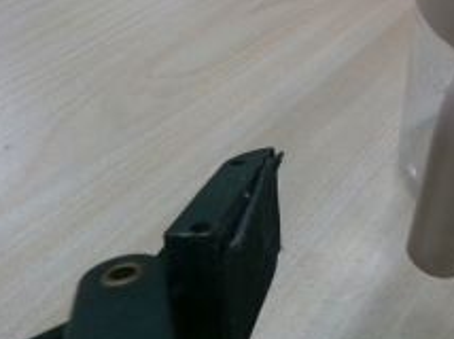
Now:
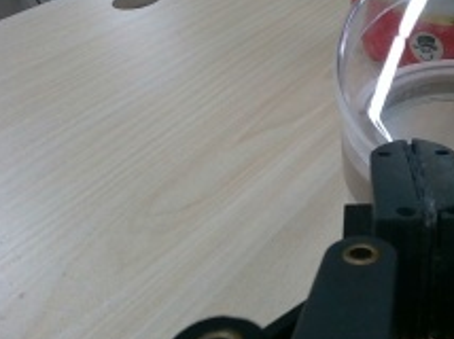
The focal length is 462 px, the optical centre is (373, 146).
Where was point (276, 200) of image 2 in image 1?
[295, 71]
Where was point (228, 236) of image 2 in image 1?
[241, 103]
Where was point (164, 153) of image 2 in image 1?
[167, 17]
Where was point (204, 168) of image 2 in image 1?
[213, 35]
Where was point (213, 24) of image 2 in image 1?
out of view
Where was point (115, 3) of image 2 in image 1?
out of view
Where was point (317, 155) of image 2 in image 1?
[339, 31]
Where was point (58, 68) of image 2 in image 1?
out of view
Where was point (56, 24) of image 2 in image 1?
out of view
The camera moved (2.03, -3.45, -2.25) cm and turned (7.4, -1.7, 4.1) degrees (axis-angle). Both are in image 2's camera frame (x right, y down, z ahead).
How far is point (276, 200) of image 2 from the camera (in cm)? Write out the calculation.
In image 1: (295, 71)
Lens distortion: small
With the camera's turn undone = (295, 71) rotated by (-7.4, 1.7, -4.1) degrees = (307, 137)
Parallax in y = 137 - 200 = -63 px
Pixels from centre = 137 - 146 = -9 px
Depth = (focal length * move down - pixels from centre * move ahead) / parallax = (462 * (-3.45) - (-9) * (-2.25)) / (-63) = (-1593.9 - 20.25) / (-63) = -1614.15 / (-63) = 25.6 cm
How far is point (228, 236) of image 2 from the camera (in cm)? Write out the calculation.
In image 1: (241, 103)
Lens distortion: small
With the camera's turn undone = (241, 103) rotated by (-7.4, 1.7, -4.1) degrees = (255, 172)
Parallax in y = 172 - 236 = -64 px
Pixels from centre = 172 - 146 = 26 px
Depth = (focal length * move down - pixels from centre * move ahead) / parallax = (462 * (-3.45) - 26 * (-2.25)) / (-64) = (-1593.9 - (-58.5)) / (-64) = -1535.4 / (-64) = 24.0 cm
